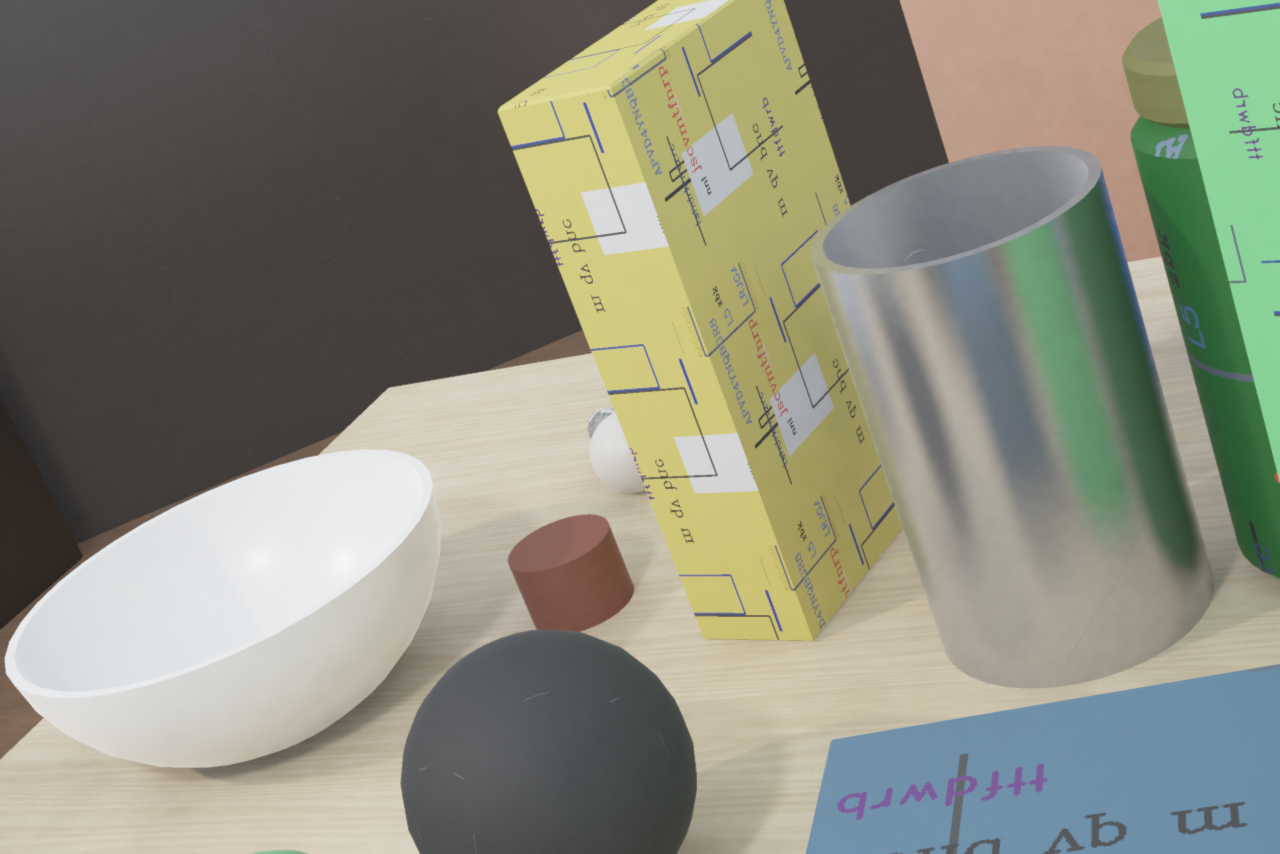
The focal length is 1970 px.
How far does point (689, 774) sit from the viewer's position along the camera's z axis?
433 mm

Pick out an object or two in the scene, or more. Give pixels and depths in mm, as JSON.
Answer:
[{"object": "mug", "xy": [1018, 415], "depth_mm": 438}, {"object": "bowl", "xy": [230, 599], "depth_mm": 644}]

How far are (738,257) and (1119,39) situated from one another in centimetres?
146.2

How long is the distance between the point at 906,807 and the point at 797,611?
7.30 inches

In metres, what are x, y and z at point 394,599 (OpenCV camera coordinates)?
(-0.069, 0.048, 0.552)

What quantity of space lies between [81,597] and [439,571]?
11.5 centimetres

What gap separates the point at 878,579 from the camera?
1.787 ft

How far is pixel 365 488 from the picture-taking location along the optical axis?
0.634m

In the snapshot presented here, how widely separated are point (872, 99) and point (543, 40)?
0.664m

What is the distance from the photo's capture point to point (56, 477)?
3705 mm

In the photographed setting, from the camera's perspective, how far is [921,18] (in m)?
1.932

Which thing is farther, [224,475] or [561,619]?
[224,475]

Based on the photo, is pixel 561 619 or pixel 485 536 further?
pixel 485 536

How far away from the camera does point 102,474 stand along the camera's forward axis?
372.4 cm

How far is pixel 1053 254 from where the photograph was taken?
0.428 metres

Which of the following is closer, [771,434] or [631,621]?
[771,434]

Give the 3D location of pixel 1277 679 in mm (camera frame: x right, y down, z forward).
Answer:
(108, 43, 334)

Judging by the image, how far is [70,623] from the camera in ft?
2.018
